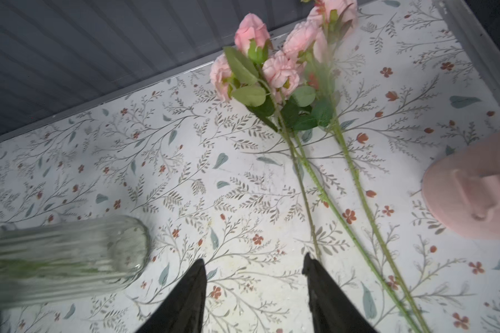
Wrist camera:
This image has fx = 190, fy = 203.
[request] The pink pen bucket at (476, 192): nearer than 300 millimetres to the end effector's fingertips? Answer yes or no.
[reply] yes
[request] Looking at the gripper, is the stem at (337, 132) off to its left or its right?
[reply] To reach the stem at (337, 132), the hand has to go right.
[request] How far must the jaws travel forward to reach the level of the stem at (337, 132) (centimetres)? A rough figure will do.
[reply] In the pointing direction, the distance still to close between the jaws and the stem at (337, 132) is 19 centimetres.
